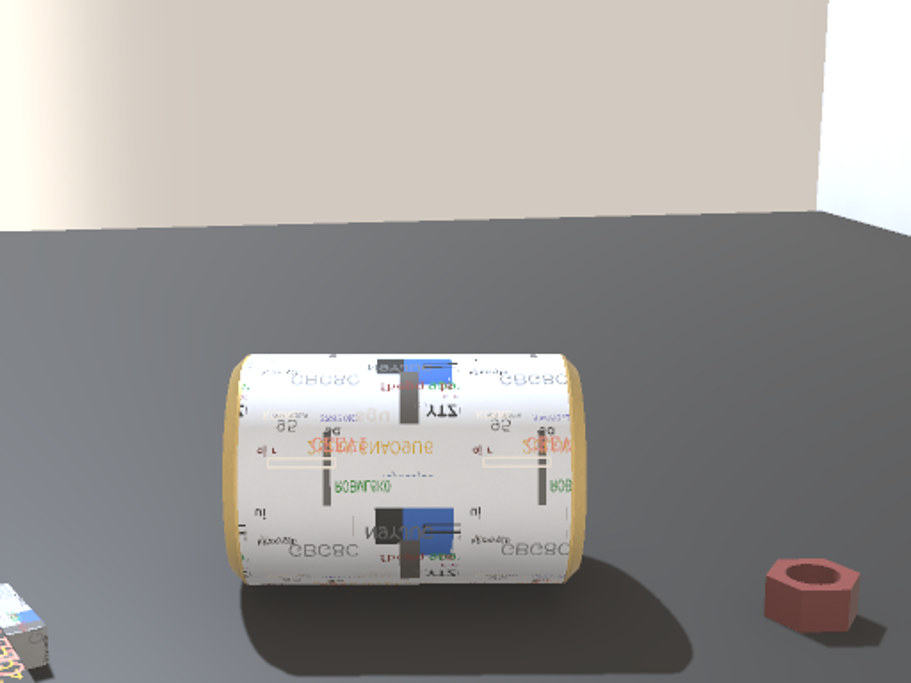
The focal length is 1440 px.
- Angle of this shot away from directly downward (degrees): 77
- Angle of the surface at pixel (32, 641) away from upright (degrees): 0
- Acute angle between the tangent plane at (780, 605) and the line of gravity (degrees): 0
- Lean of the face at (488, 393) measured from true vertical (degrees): 56
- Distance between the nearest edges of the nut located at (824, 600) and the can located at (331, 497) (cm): 5.6
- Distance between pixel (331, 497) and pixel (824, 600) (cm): 15.1
